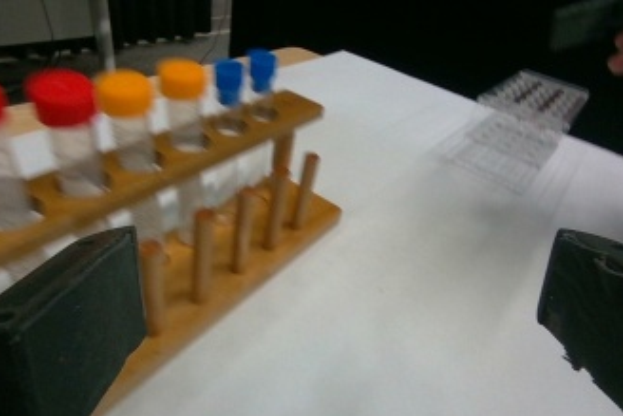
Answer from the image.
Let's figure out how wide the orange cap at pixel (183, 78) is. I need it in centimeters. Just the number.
2.0

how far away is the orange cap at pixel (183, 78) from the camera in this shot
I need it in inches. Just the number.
7.2

